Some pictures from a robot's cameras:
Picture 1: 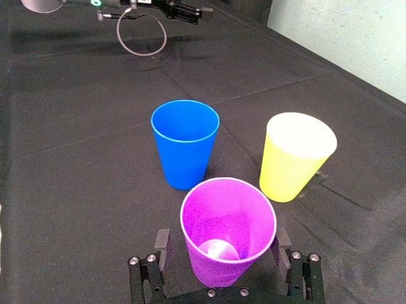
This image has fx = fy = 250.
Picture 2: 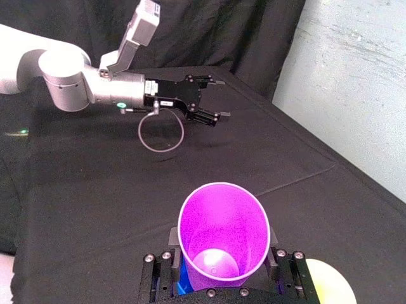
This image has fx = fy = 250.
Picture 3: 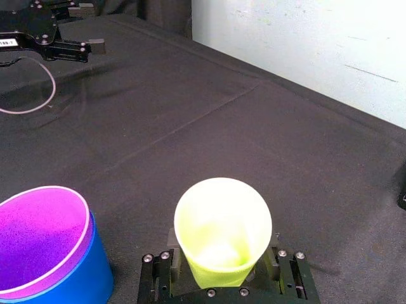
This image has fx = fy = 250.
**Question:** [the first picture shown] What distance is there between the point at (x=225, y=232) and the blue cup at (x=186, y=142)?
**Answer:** ~90 millimeters

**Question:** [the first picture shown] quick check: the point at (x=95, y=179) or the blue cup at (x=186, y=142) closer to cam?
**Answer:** The blue cup at (x=186, y=142)

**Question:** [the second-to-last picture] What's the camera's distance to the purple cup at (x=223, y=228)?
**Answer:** ~193 millimeters

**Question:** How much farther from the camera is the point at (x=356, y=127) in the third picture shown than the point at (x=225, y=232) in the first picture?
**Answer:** 133 millimeters

